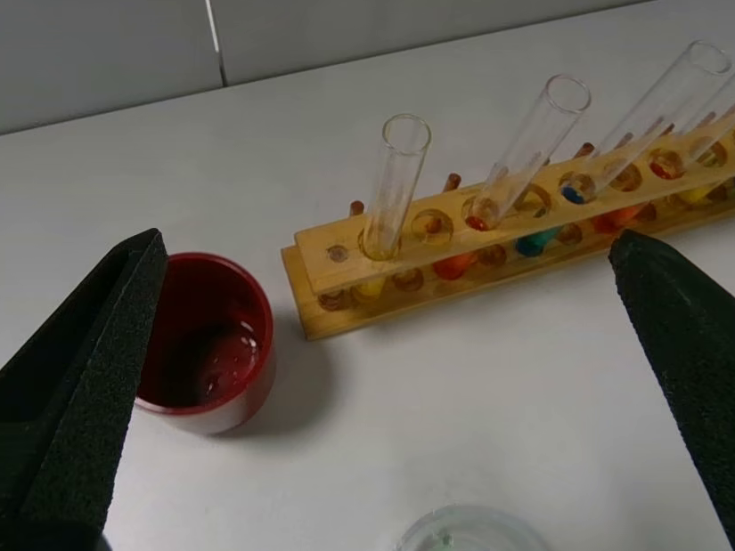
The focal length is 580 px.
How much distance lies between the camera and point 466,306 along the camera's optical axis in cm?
37.7

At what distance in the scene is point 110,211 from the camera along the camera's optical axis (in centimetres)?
38.5

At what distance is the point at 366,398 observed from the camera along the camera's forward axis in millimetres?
349

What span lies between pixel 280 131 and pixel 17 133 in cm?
19.1

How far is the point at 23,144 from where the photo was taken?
1.315 feet

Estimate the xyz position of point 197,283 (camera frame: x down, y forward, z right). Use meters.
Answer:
(0.004, 0.302, -0.091)

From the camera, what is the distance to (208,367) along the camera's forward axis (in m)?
0.343

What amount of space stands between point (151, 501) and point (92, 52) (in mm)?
285

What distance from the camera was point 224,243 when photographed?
0.382 meters

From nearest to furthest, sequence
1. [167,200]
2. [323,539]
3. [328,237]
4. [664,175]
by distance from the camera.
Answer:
[328,237] < [323,539] < [664,175] < [167,200]

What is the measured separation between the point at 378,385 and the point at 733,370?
0.900ft

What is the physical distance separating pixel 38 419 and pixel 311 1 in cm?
37.7

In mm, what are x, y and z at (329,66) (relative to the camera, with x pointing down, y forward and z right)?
(-165, 449, -31)

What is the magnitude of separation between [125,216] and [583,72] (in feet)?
1.212

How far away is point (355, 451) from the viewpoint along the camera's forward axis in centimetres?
33.6

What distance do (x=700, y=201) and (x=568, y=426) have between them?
0.187 meters

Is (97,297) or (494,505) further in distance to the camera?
(494,505)

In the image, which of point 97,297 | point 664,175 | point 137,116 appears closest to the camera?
point 97,297

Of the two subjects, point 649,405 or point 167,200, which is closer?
point 649,405

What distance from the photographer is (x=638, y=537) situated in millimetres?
329

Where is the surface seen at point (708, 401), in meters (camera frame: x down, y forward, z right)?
(0.020, 0.093, 0.054)

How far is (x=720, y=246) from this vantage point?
410mm

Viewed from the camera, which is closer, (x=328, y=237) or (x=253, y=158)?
(x=328, y=237)
